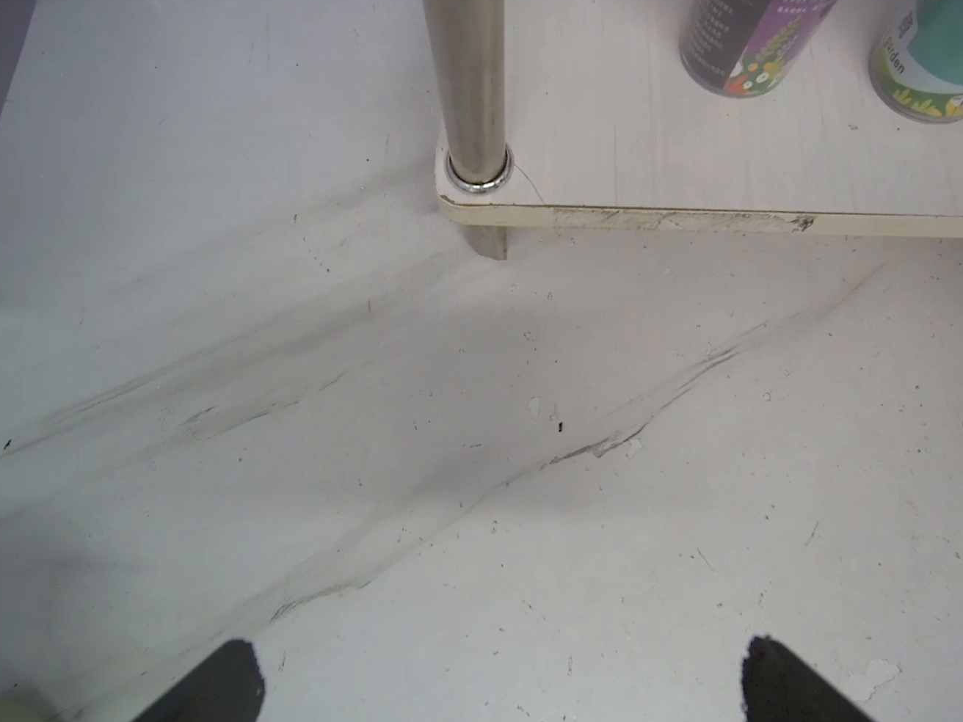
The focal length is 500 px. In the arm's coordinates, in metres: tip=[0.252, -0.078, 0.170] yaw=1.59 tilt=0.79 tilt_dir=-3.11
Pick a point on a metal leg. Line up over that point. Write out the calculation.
Metal leg: pixel (472, 124)
Going straight down, the gripper lands at: (511, 605)
Error right in the picture ≈ -0.014 m
Error up in the picture ≈ 0.167 m
Picture right, in the arm's axes = (cos(yaw), sin(yaw)) = (cos(1.59), sin(1.59)) = (-0.019, 1.000)
Picture up, in the arm's axes = (-sin(yaw), cos(yaw)) = (-1.000, -0.019)
Move = error right × picture right + error up × picture up = -0.014 × (-0.019, 1.000) + 0.167 × (-1.000, -0.019) = (-0.167, -0.017) m
Target = tip + move = (0.252, -0.078) + (-0.167, -0.017) = (0.085, -0.095) m
Distance to move = √((-0.167)² + (-0.017)²) = 0.168 m
Already lined up (within 0.02 m)? 0.168 ≥ 0.02, so no
